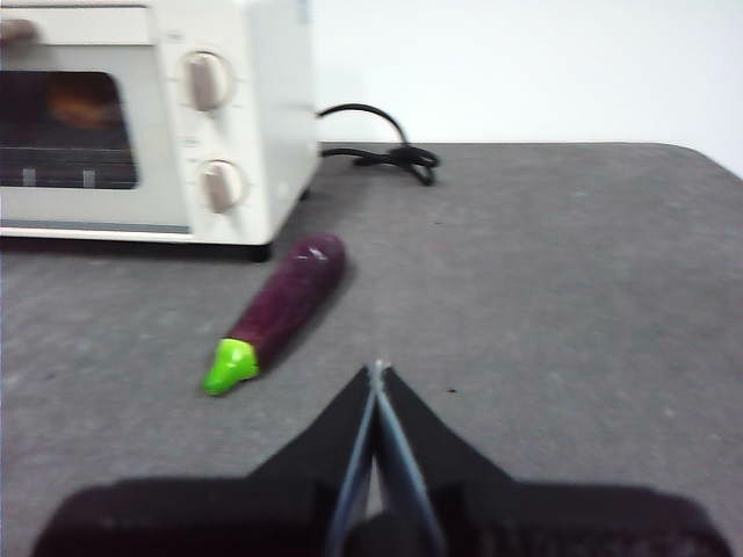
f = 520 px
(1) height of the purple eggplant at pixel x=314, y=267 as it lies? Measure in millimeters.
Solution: 42 millimetres
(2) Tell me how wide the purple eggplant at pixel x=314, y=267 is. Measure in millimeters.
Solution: 35 millimetres
